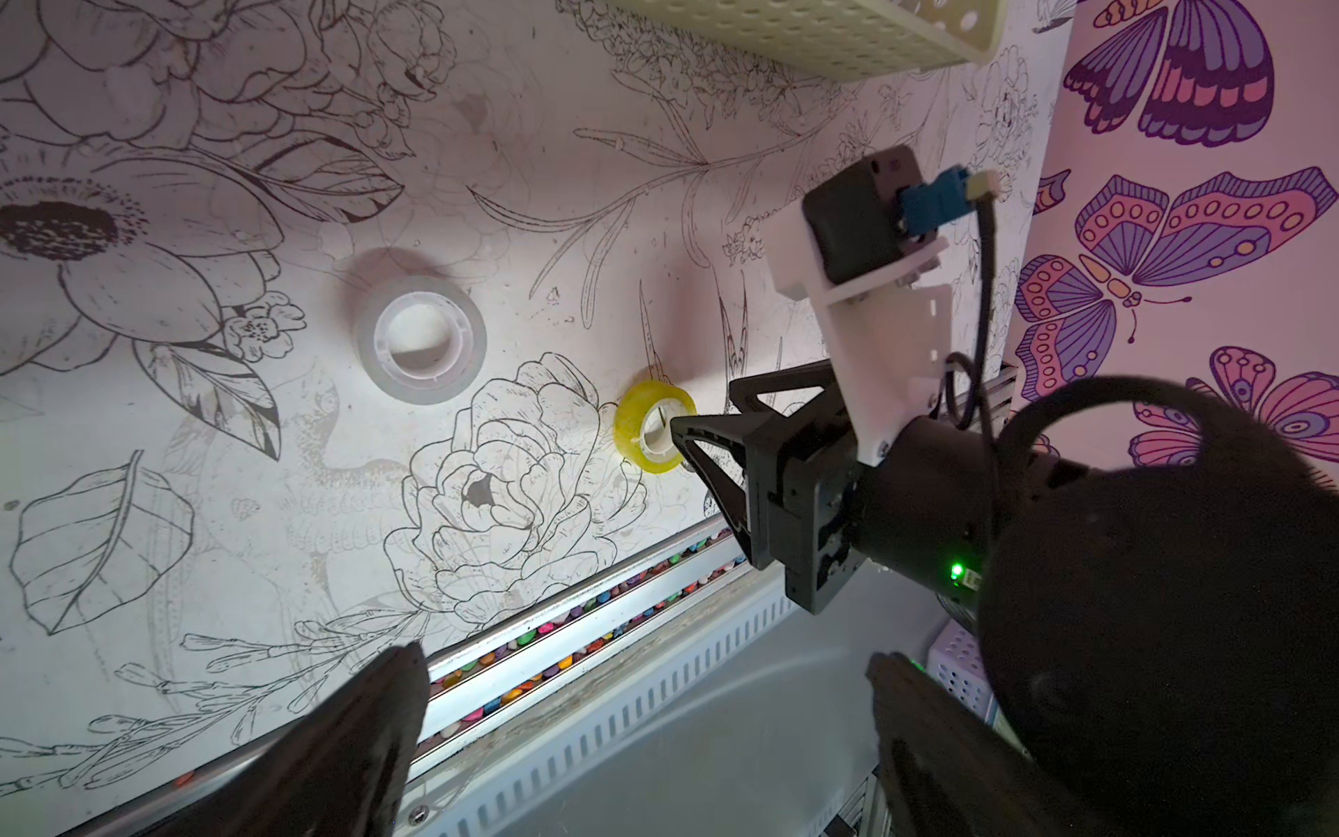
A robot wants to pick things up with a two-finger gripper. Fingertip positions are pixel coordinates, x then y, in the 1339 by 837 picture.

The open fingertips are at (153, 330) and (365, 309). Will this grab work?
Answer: No

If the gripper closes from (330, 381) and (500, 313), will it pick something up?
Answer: Yes

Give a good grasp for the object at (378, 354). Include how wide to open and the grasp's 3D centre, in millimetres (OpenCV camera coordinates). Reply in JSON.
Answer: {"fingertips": [[370, 414], [478, 274]], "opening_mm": 69, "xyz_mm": [-90, -26, 193]}

